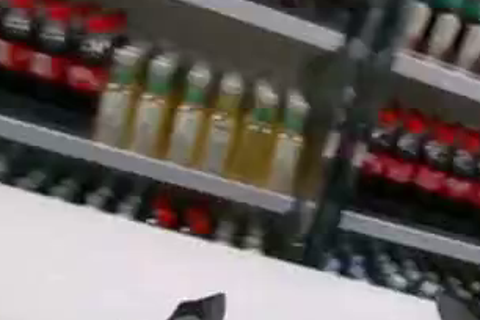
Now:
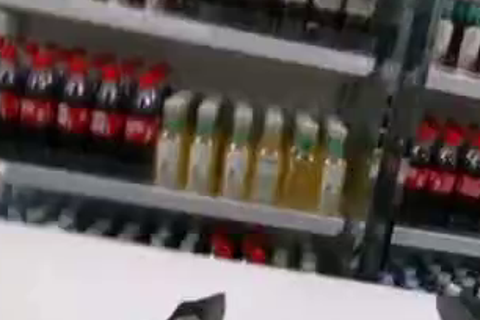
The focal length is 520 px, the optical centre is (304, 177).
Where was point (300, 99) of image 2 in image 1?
[261, 67]
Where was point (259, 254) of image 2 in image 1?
[202, 226]
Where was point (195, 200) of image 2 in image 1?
[138, 160]
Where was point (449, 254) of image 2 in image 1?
[398, 245]
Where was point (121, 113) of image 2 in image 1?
[66, 58]
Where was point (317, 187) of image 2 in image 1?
[270, 161]
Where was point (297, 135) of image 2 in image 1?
[255, 105]
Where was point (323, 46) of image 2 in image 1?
[292, 13]
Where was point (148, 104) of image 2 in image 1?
[97, 51]
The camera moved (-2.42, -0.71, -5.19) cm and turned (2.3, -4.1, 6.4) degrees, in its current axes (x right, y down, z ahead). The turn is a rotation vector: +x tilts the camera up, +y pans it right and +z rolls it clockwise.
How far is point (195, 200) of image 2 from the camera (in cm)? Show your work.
Same point in image 1: (138, 160)
Lens distortion: small
With the camera's turn undone = (138, 160) rotated by (-2.3, 4.1, -6.4) degrees = (178, 197)
Shift in x = 178 − 195 = -17 px
Pixels from centre = 178 − 304 = -126 px
Depth = (focal length × move right − pixels from centre × move ahead) ÷ shift = (520 × (-2.42) − (-126) × (-5.19)) ÷ (-17) = (-1258.4 − 653.94) ÷ (-17) = -1912.34 ÷ (-17) = 112.5 cm
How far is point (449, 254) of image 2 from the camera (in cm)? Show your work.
Same point in image 1: (398, 245)
Lens distortion: small
With the camera's turn undone = (398, 245) rotated by (-2.3, 4.1, -6.4) degrees = (446, 254)
Shift in x = 446 − 449 = -3 px, too small to triangulate
Depth by eye ≈ 142.7 cm
